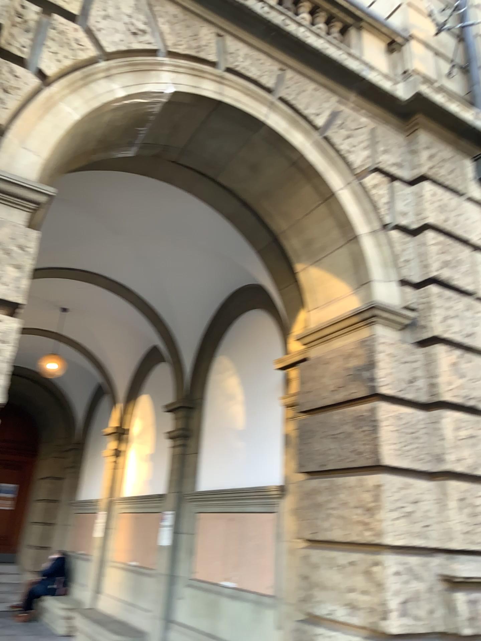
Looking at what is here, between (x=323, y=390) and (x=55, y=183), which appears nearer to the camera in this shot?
(x=55, y=183)

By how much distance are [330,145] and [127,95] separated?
5.79 feet

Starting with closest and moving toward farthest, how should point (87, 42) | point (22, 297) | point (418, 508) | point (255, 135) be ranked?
point (22, 297)
point (87, 42)
point (418, 508)
point (255, 135)

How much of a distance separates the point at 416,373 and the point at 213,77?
274 cm

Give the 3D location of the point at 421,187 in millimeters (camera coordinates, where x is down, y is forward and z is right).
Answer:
(-1101, 4633, 1584)

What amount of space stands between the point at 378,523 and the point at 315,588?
0.85m

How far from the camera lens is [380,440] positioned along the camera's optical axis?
12.2ft

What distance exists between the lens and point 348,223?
4434mm

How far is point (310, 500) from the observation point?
4.23 metres

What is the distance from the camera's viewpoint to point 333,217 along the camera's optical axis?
4.56 meters

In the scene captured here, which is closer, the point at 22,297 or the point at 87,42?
the point at 22,297

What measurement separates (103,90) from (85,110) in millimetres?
206

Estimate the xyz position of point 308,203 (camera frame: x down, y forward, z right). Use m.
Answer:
(-0.97, 4.66, 0.60)

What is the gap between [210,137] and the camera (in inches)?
173

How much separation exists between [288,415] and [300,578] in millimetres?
1319

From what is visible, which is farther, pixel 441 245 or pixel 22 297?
pixel 441 245

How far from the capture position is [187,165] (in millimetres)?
4727

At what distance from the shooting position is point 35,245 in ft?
9.35

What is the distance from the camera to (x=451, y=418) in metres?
4.00

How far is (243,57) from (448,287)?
8.14ft

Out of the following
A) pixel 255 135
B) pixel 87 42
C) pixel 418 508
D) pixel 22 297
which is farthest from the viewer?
pixel 255 135

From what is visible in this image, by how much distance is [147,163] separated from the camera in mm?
4480

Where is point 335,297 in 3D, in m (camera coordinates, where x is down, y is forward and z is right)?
(-0.14, 4.64, 0.84)
